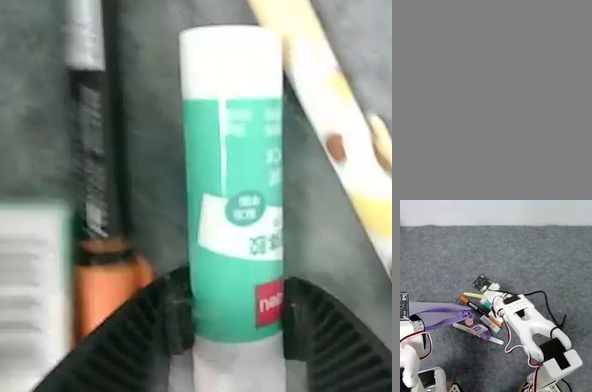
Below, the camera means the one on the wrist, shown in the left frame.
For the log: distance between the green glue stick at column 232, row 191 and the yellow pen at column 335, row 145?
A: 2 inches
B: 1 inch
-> B
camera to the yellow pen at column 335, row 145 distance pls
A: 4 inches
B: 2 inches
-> A
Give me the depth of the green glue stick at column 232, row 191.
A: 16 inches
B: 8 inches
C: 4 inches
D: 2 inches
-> C
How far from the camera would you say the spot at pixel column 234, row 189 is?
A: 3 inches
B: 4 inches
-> B
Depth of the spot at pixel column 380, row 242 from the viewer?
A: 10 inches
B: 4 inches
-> B
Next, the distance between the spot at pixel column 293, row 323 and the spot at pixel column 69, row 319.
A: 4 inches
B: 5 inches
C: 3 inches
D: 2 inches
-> D
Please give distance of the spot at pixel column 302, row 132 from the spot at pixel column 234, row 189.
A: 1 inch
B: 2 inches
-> A
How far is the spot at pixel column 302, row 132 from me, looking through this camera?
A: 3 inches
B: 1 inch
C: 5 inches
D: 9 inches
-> C
